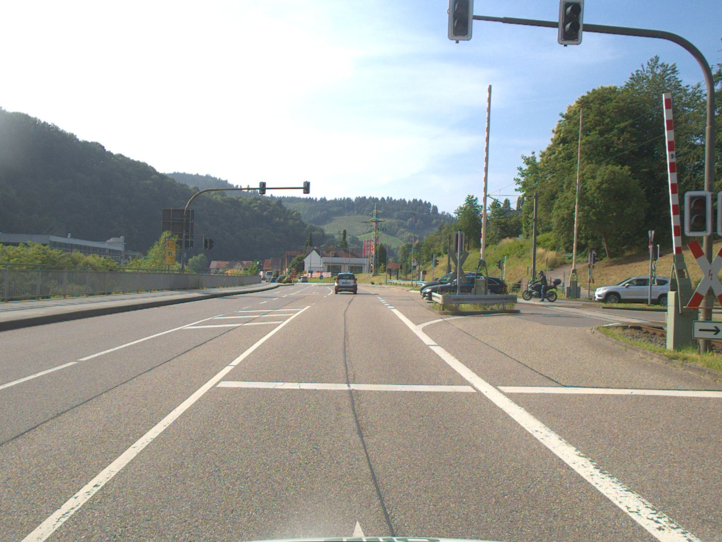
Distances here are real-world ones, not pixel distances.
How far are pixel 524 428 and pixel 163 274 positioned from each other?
37.7m

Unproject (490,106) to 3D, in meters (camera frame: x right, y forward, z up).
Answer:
(5.37, 30.34, 6.49)

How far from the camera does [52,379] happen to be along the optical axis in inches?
385

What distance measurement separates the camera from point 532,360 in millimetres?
12955

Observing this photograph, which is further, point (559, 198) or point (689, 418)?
point (559, 198)

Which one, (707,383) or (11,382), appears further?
(707,383)

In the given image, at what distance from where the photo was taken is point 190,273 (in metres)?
49.7

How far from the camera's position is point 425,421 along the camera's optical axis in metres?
7.50

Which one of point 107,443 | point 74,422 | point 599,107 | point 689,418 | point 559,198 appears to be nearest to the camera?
point 107,443

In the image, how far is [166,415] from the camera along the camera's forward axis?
758cm

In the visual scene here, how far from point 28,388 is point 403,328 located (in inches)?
483

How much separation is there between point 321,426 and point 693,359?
8108mm

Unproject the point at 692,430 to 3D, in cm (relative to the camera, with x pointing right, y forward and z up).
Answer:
(328, 730, -150)

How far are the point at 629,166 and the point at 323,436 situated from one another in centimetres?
7236

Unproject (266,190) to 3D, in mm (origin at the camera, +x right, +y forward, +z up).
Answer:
(-6368, 48972, 5159)

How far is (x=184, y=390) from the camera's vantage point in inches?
354

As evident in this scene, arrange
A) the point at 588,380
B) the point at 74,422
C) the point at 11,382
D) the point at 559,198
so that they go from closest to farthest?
1. the point at 74,422
2. the point at 11,382
3. the point at 588,380
4. the point at 559,198

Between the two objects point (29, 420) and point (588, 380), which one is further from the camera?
point (588, 380)

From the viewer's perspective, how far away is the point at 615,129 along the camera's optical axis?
7059 cm

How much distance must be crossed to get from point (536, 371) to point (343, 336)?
6.60 metres

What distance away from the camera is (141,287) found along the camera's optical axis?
38084 millimetres

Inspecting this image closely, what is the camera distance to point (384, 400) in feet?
28.4

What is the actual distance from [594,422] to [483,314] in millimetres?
19703
